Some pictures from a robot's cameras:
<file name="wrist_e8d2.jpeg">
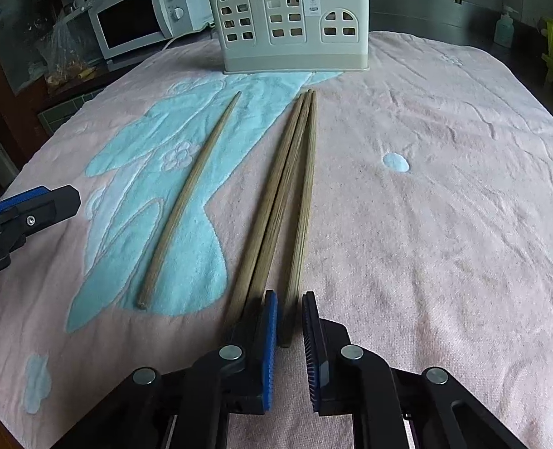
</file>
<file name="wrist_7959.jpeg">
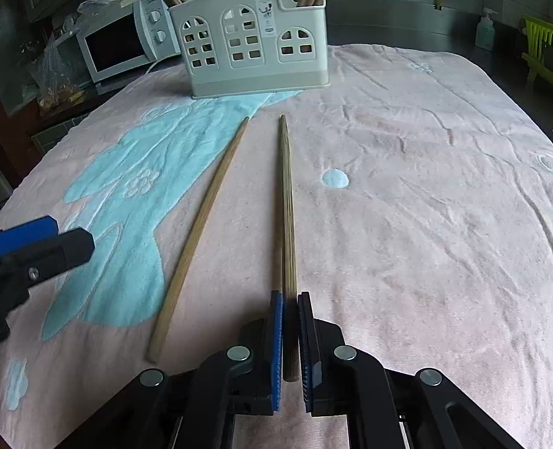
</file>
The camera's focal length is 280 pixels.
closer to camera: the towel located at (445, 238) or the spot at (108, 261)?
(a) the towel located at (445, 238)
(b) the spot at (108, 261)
(a) the towel located at (445, 238)

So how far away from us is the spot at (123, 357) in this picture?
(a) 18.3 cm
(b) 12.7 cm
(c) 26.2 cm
(b) 12.7 cm

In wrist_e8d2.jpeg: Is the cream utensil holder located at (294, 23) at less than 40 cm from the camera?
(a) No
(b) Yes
(b) Yes

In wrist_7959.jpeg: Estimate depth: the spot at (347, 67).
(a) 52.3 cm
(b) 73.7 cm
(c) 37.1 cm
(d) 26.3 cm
(c) 37.1 cm

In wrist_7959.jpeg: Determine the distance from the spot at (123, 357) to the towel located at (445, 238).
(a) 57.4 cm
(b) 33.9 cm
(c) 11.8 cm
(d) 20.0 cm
(d) 20.0 cm

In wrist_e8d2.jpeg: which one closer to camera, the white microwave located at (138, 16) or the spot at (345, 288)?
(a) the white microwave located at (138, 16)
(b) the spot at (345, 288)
(b) the spot at (345, 288)

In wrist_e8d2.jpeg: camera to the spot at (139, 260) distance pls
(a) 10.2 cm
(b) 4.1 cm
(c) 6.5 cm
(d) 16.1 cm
(d) 16.1 cm

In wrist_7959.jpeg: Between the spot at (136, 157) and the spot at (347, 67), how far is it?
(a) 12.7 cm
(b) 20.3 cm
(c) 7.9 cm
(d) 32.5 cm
(d) 32.5 cm

